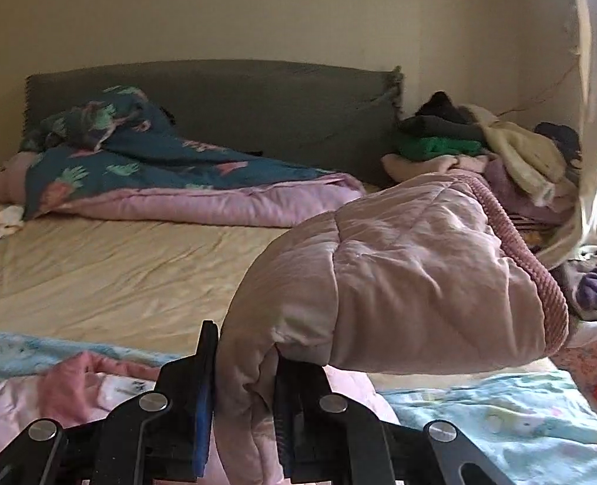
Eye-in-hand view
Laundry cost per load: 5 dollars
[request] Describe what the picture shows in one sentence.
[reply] A black two-fingered gripper holds up a pink quilted garment sleeve in front of a bed with a crumpled quilt and a pile of clothes on it.
[request] Between the spot at pixel (130, 160) and the sleeve at (392, 282), which is nearer the lens? Use a full sentence.
[reply] Of the spot at pixel (130, 160) and the sleeve at (392, 282), the one nearer the lens is the sleeve at (392, 282).
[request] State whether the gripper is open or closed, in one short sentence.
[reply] The gripper is closed around pink padded fabric.
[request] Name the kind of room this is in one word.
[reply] Bedroom
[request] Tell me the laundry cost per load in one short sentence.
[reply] The laundry costs 5 dollars per load.
